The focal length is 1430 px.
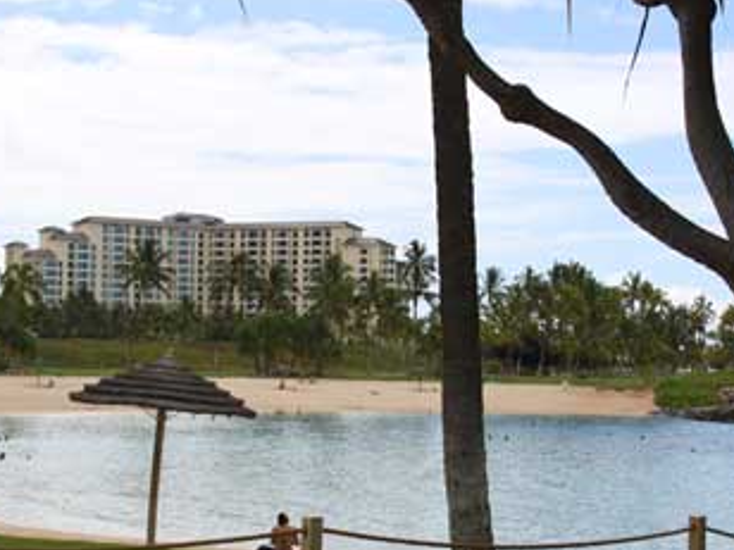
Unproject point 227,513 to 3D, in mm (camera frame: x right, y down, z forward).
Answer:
(-3154, 5401, 32484)

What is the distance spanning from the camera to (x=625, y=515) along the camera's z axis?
3630 cm

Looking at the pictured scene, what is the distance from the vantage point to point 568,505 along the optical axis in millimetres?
38169

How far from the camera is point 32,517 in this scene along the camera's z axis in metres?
29.0

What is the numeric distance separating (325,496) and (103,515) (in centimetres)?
863

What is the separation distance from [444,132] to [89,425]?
205ft

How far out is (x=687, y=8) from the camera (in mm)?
4648

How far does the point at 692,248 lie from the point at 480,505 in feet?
21.2

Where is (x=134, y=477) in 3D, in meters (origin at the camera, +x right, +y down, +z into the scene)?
(-6.67, 5.83, 41.38)

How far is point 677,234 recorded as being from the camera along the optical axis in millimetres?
4483

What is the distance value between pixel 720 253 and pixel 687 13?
82cm

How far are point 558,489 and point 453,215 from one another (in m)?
33.9

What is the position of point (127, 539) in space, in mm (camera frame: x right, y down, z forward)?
(-3961, 4382, 23791)

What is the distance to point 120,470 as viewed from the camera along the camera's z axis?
144ft

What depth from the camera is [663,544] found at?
28.9 metres

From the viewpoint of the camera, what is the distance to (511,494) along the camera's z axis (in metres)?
41.4

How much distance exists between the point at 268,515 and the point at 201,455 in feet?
71.0

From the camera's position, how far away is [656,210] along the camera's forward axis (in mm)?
4546
